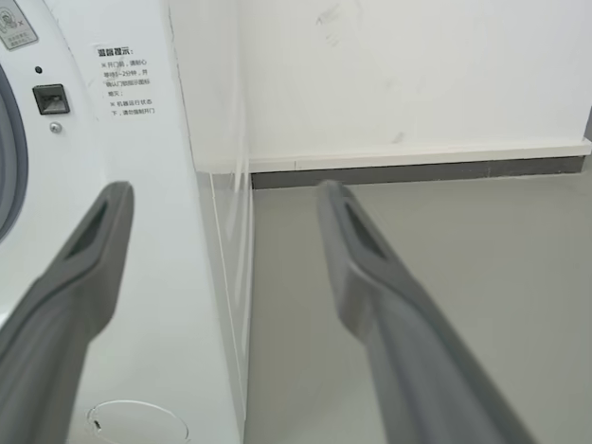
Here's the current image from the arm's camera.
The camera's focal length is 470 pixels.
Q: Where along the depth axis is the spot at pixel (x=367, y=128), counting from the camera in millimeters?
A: ~979mm.
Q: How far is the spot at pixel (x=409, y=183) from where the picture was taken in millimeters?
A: ~1059mm.
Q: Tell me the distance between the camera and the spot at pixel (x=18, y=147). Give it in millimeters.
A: ~327mm.
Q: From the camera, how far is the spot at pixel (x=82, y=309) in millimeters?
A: ~78mm.
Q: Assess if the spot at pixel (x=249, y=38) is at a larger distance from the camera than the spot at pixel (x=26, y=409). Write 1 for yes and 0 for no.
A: 1
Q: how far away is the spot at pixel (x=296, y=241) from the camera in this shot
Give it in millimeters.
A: ~921mm.
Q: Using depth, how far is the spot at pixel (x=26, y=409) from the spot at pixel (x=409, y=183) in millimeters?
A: ~1043mm.
